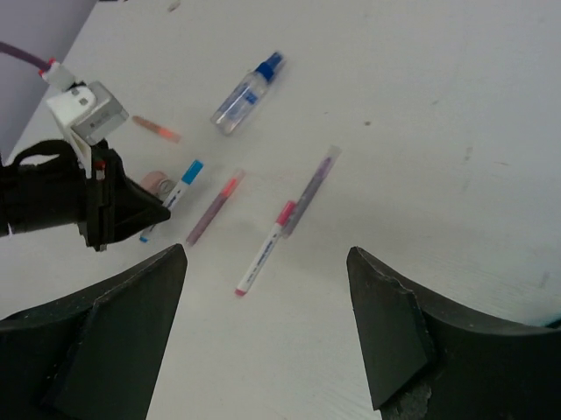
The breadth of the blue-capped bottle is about 3.3 cm.
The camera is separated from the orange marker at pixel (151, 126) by 54.9 cm.
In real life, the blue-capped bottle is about 12.9 cm long.
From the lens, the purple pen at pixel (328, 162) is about 39.7 cm away.
